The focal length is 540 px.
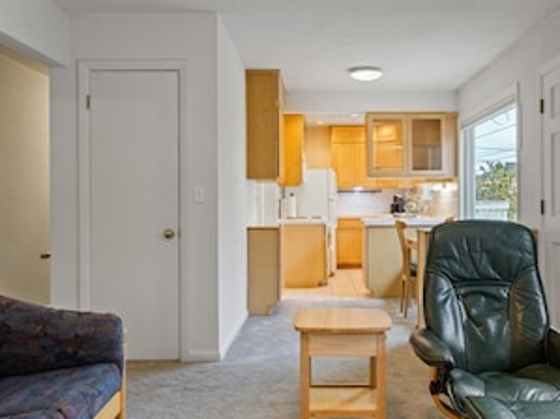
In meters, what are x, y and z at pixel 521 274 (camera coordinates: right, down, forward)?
(1.17, 0.31, 2.51)

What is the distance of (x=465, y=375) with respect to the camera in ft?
7.04

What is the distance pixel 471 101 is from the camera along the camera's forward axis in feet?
18.2

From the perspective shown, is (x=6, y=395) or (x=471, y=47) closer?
(x=6, y=395)

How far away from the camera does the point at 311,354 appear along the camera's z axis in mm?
2451

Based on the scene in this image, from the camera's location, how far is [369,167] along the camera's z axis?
623 centimetres

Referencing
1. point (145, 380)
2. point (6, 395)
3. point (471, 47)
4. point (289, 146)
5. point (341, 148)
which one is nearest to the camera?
point (6, 395)

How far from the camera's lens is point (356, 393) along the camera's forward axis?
2.63 metres

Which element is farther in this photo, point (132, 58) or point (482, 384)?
point (132, 58)

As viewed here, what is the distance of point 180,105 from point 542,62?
259 cm

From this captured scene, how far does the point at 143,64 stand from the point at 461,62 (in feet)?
9.37

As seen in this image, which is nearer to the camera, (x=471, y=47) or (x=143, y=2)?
(x=143, y=2)

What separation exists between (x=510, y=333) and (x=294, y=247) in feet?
15.4

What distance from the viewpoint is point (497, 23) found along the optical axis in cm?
385

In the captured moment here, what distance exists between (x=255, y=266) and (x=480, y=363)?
326 centimetres

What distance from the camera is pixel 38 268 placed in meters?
4.56

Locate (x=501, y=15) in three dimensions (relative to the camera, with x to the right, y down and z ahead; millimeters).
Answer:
(1546, -1345, 3692)

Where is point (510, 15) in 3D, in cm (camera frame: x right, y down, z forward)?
(161, -135, 369)

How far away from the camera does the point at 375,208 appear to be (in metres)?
8.38

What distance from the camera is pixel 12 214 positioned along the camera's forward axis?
168 inches

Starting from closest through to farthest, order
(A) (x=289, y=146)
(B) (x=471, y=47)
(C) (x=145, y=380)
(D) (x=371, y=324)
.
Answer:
(D) (x=371, y=324)
(C) (x=145, y=380)
(B) (x=471, y=47)
(A) (x=289, y=146)

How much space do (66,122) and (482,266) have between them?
9.69 ft

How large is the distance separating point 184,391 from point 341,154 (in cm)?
548
